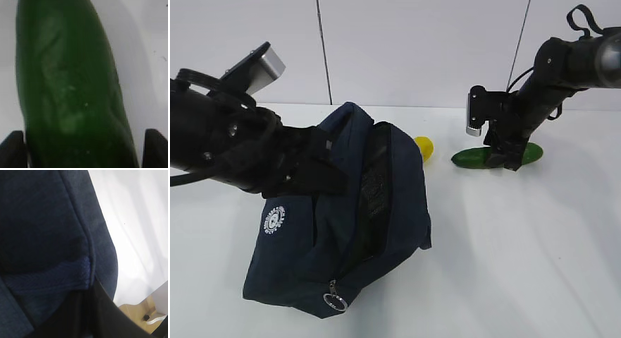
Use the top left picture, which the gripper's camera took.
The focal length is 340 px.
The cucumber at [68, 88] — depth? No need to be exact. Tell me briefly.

Estimated at 107 millimeters.

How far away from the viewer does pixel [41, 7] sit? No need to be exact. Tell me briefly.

Somewhere near 113 millimeters.

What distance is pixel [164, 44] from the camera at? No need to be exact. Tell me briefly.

Maybe 174 millimeters.

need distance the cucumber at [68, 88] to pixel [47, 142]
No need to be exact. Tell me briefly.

That's roughly 19 millimeters.

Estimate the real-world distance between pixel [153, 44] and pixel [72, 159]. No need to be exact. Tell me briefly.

Somewhere around 89 millimeters.

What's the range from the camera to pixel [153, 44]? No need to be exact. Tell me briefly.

Around 172 millimeters.

